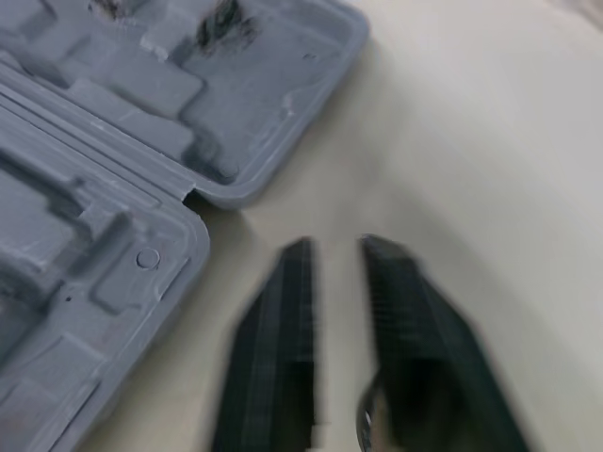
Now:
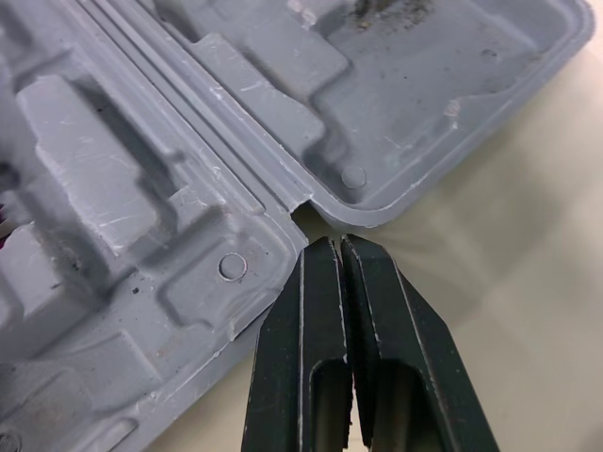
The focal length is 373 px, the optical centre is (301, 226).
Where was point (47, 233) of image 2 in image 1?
out of view
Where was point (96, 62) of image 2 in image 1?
out of view
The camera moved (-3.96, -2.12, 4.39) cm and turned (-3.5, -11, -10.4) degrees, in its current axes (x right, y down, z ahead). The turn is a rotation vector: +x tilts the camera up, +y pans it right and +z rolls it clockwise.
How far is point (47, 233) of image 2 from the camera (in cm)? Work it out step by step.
In image 1: out of view, so can't triangulate
Estimated depth ≈ 10.5 cm
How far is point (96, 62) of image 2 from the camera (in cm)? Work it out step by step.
In image 1: out of view, so can't triangulate
Estimated depth ≈ 12.2 cm
